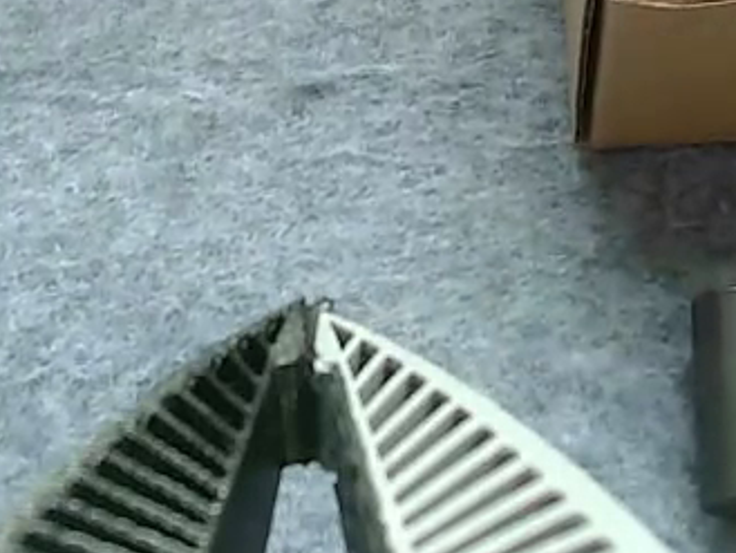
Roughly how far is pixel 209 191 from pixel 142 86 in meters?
0.03

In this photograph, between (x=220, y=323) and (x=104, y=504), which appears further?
(x=220, y=323)

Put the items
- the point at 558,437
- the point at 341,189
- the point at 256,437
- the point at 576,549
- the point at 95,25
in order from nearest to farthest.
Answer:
the point at 576,549
the point at 256,437
the point at 558,437
the point at 341,189
the point at 95,25

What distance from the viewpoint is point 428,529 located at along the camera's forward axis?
0.314 ft

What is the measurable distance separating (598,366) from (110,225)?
0.10 metres

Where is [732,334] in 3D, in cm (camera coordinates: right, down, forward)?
(5.8, 0.9, 16.3)

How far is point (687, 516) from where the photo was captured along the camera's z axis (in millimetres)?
168

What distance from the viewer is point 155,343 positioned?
19.5 centimetres

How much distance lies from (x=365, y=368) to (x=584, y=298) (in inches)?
2.98

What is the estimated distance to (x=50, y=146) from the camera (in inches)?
8.58

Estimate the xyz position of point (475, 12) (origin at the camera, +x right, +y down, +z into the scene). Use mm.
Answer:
(23, -57, 214)

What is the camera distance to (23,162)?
8.54 inches

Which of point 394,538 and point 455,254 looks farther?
point 455,254

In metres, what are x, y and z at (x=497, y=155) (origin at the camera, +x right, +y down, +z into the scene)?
(0.026, -0.024, 0.199)

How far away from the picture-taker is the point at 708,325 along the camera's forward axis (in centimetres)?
16.7

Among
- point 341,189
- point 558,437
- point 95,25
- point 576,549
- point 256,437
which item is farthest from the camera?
point 95,25

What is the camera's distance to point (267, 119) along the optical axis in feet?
0.69

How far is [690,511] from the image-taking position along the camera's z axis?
0.551ft

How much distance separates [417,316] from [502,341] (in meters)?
0.02

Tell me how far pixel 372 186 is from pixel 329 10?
46 mm

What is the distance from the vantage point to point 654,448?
0.17 metres

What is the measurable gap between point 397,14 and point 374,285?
64 millimetres
